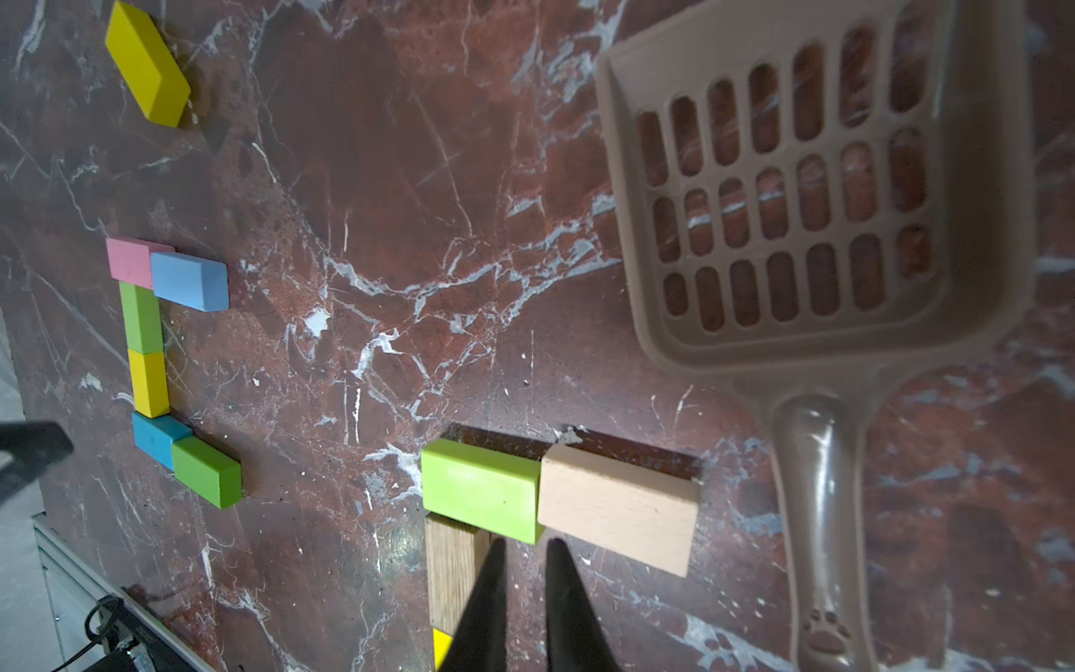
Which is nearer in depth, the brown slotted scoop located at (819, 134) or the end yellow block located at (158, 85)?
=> The brown slotted scoop is closer to the camera.
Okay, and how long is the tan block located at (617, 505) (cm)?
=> Probably 5.9 centimetres.
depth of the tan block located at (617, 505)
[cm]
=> 14.5 centimetres from the camera.
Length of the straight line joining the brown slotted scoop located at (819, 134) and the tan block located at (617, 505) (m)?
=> About 0.132 metres, straight-line.
